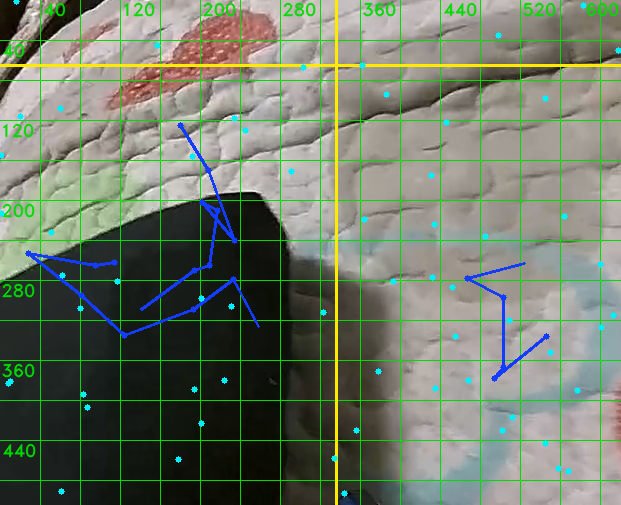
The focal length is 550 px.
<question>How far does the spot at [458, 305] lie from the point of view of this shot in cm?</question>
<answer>15.0</answer>
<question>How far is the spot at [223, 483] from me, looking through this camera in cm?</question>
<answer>10.8</answer>
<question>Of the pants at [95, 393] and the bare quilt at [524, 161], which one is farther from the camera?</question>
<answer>bare quilt</answer>
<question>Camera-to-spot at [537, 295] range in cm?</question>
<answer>14.3</answer>
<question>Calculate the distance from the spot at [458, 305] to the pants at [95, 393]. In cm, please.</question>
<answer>9.9</answer>
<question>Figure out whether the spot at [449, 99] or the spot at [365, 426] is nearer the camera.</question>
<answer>spot at [365, 426]</answer>
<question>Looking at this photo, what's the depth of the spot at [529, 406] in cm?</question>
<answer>12.8</answer>
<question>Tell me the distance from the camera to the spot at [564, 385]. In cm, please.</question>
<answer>12.8</answer>
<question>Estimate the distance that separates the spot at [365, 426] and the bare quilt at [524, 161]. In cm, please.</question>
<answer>9.6</answer>
